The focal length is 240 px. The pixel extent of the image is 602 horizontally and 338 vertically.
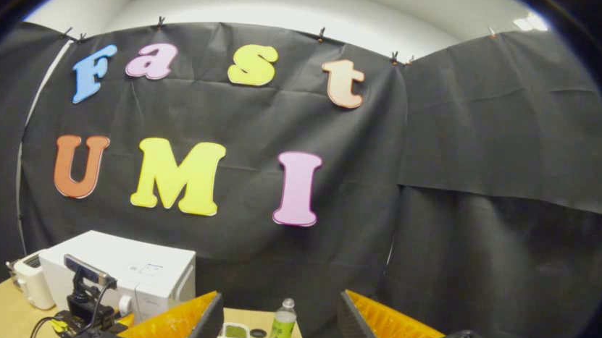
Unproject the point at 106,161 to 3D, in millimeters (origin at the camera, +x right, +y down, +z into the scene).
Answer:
(-772, -80, 692)

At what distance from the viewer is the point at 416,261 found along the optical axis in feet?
2.482

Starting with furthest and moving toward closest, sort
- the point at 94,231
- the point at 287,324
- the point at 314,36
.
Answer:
the point at 314,36
the point at 94,231
the point at 287,324

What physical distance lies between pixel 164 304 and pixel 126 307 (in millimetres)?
93

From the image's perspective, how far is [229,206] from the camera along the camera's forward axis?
0.849m

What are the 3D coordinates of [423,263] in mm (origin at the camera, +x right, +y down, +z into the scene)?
(478, 378, 718)

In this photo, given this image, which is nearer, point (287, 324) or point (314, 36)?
point (287, 324)

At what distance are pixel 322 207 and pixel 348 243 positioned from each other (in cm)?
21.1

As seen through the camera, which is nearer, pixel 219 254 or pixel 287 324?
pixel 287 324

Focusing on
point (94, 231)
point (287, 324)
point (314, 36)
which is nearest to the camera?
point (287, 324)

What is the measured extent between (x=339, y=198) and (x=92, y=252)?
3.047ft

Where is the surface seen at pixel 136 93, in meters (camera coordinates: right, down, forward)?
(-0.689, -0.420, 0.772)

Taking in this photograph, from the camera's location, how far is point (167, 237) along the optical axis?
0.776 metres

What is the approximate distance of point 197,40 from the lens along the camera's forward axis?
875 millimetres

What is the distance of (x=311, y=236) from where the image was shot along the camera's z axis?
891mm

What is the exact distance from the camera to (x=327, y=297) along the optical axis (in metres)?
0.872

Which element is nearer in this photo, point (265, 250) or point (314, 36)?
point (265, 250)

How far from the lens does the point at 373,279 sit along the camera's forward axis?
90.7 centimetres

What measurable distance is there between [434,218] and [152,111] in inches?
47.51

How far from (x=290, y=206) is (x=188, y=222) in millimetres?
415

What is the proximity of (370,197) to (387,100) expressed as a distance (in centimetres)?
53.5

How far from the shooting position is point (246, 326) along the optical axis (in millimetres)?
562

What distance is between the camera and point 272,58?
3.070 ft
